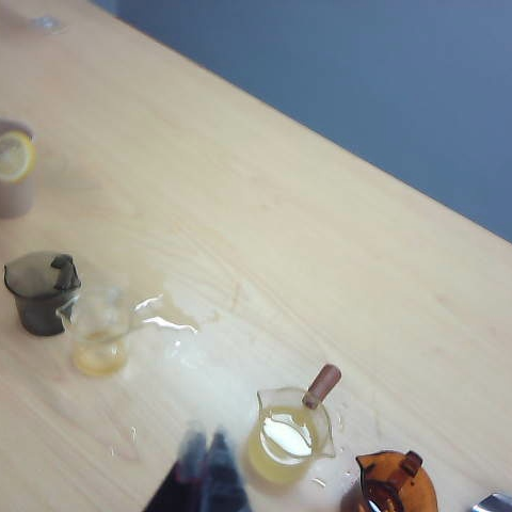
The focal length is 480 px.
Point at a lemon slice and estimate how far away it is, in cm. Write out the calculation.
Position in the image: (15, 148)
Edge pixels: (8, 182), (17, 131)
Apparent span = sqrt((17 - 8)^2 + (182 - 131)^2) = 52 px
Real span ≈ 5.2 cm
Depth = focal length * real span / apparent span = 480 * 5.2 / 52 = 48.0 cm
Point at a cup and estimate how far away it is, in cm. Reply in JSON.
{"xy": [3, 200], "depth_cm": 53.6}
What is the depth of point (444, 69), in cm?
63.9
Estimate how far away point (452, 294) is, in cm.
61.5
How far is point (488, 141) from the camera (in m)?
0.650
